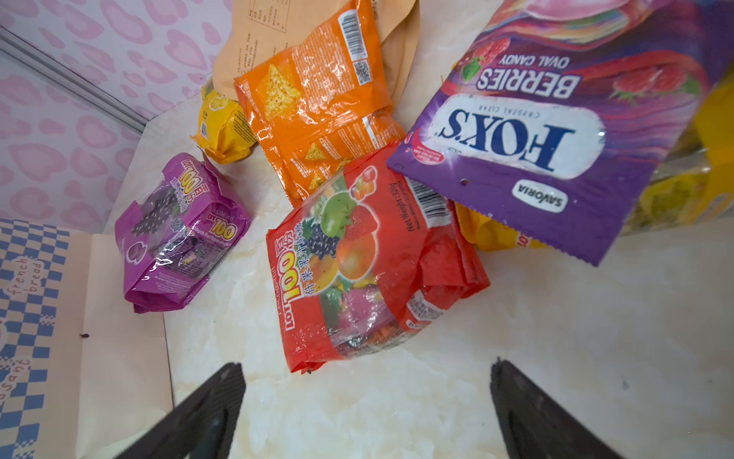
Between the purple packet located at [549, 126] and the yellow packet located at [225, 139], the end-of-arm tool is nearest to the purple packet.
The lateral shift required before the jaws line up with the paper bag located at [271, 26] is 3.9 inches left.
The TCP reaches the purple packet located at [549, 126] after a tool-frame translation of 3.7 inches right, 2.9 inches up and 2.9 inches forward.
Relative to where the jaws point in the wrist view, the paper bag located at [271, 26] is 5.9 inches up.
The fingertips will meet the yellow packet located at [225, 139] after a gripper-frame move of 7.1 inches left, 1.4 inches up and 11.6 inches forward.
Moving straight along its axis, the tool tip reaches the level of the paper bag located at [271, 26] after 11.3 inches.
